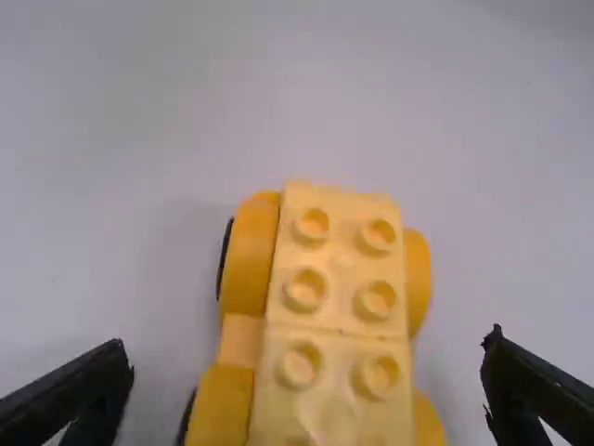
Teleop check: in the wrist view, should I jog up or down to line up with the yellow car near (339,316), and how far (meters)? Roughly is fine. That's 0.02 m up, gripper frame.
